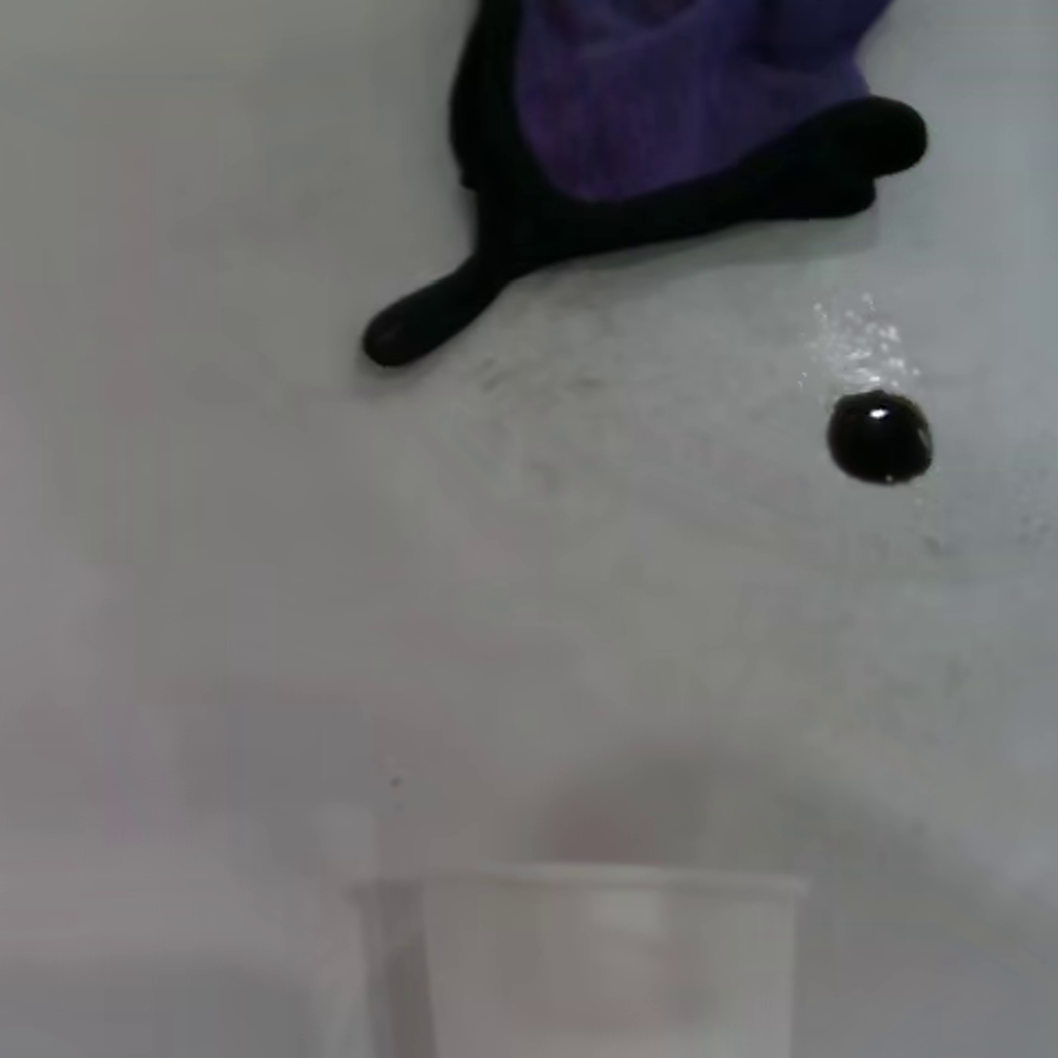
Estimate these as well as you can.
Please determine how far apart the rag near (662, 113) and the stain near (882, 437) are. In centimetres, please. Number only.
10.3
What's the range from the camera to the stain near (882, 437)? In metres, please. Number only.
0.330
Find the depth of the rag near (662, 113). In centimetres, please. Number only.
35.7
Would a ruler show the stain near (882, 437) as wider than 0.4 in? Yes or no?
yes
